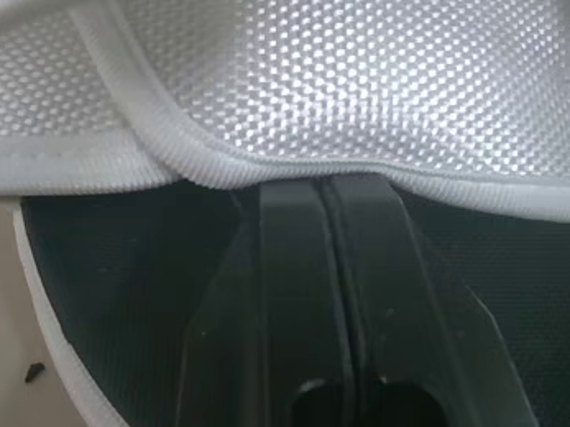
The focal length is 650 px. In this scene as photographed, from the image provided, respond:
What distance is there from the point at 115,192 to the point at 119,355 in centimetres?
2.3

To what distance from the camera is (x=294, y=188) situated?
7.2cm

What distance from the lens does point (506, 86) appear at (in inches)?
3.86

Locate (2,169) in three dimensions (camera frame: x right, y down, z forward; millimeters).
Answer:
(-41, -6, 92)

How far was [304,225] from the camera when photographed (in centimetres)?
6.9

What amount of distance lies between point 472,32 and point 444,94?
0.53 inches

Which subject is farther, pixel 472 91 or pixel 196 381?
pixel 472 91

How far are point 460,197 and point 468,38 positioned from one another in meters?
0.025

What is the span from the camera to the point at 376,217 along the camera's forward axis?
0.070 m

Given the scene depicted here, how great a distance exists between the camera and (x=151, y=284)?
9.3cm

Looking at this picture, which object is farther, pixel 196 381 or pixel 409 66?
pixel 409 66

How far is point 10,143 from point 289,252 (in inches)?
1.95

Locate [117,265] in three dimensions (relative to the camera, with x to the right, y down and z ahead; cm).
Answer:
(-2.4, 0.7, 9.4)

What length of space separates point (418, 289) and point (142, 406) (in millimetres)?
47

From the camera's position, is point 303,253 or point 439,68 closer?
point 303,253

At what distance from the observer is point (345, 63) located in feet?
0.285

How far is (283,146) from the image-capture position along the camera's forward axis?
0.271 feet

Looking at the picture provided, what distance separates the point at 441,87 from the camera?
0.092 metres

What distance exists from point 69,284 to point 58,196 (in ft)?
0.044

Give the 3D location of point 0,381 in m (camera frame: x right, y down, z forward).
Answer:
(-0.040, 0.024, 0.091)

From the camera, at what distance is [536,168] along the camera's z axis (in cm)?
9.8
